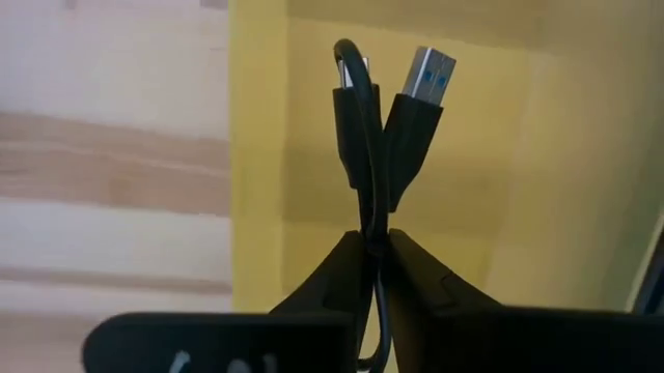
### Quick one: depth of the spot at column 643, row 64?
about 0.156 metres

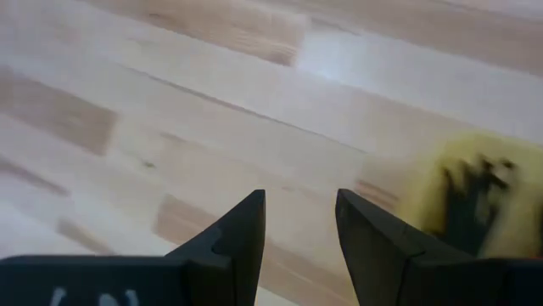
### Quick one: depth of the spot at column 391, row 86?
about 0.209 metres

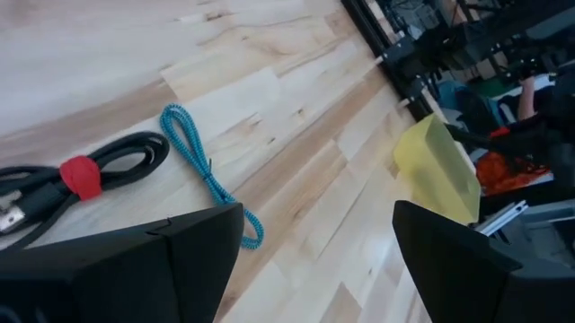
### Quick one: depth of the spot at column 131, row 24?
about 0.282 metres

